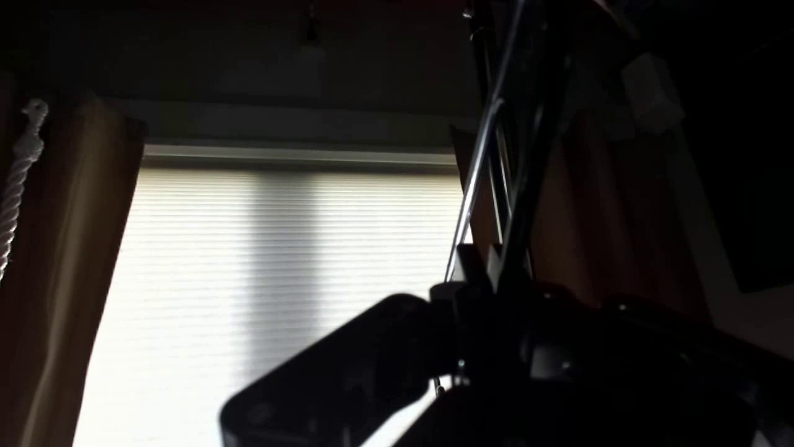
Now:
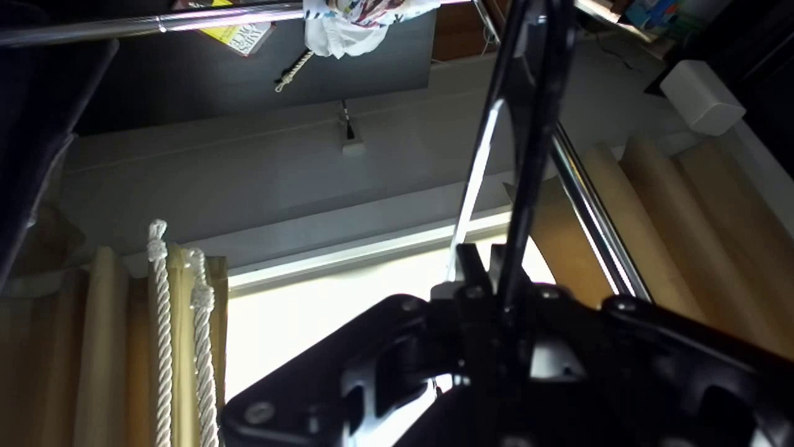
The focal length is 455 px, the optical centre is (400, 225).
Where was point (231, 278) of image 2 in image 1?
[147, 146]
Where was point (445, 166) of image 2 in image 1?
[399, 95]
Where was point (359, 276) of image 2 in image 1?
[285, 179]
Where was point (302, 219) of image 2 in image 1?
[239, 107]
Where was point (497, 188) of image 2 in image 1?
[441, 128]
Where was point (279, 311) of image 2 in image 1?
[193, 193]
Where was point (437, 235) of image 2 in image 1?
[375, 159]
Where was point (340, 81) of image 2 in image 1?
out of view
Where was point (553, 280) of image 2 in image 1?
[470, 228]
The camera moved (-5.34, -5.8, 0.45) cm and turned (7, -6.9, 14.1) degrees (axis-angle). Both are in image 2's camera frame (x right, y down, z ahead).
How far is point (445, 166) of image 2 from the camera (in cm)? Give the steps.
Same point in image 1: (399, 95)
Lens distortion: small
Without the rotation = (399, 95) rotated by (-7, 6.9, -14.1) degrees = (429, 150)
Parallax in x = 429 - 445 = -16 px
Pixels from centre = 429 - 400 = 29 px
Depth = (focal length * move right - pixels from centre * move ahead) / parallax = (455 * (-5.34) - 29 * 0.45) / (-16) = (-2429.7 - 13.05) / (-16) = -2442.75 / (-16) = 152.7 cm
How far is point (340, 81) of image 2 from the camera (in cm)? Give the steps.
Same point in image 1: out of view, so can't triangulate
Depth ~ 118.3 cm
